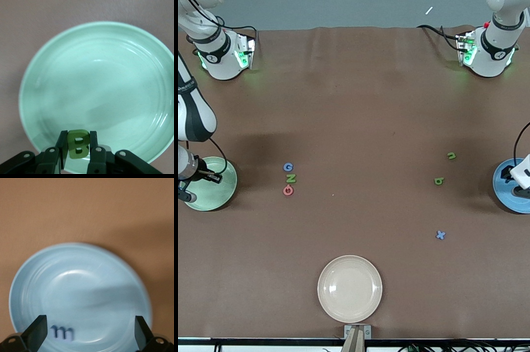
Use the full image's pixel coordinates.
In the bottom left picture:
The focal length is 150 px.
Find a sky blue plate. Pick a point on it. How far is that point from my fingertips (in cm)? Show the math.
Where the fingertips would meet: pixel (90, 324), depth ~ 16.4 cm
Sky blue plate: pixel (83, 277), depth ~ 21.1 cm
Forward = object depth - fingertip depth = 21.1 - 16.4 = 4.7 cm
Right of the fingertips ~ -1.3 cm
Down from the fingertips ~ -4.8 cm
Straight-line distance = sqrt(forward**2 + right**2 + down**2) = sqrt(4.7**2 + (-1.3)**2 + (-4.8)**2) = 6.8 cm
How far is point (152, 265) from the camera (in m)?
0.198
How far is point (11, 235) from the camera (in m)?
0.219
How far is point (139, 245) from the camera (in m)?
0.195
